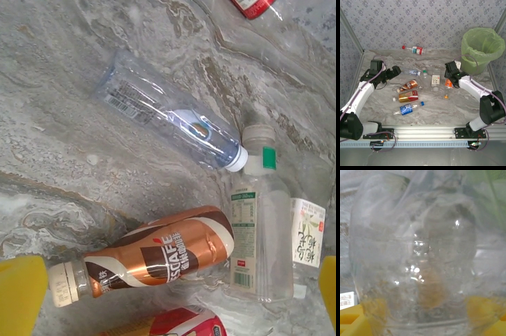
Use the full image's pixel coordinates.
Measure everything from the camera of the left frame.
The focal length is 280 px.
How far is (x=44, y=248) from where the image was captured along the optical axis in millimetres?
236

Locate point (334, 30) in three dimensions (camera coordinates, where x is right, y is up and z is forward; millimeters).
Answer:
(318, 263, 508)

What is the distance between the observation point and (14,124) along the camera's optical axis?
0.234 m

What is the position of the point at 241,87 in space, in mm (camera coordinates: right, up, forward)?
(104, 114, 384)

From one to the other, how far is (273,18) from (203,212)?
0.369 meters

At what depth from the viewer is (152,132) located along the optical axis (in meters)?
0.303

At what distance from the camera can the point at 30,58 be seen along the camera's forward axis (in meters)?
0.246

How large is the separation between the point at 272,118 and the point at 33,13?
0.332 m

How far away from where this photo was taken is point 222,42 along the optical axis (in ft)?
1.230

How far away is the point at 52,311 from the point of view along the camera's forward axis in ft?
0.768

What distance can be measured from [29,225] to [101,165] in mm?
82

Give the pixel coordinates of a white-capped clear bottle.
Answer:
[168, 115]

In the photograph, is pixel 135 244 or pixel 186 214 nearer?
pixel 135 244

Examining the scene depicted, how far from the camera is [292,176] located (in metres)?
0.425

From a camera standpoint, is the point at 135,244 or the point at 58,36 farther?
the point at 58,36

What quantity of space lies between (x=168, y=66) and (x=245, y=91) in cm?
12.7

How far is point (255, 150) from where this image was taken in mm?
329
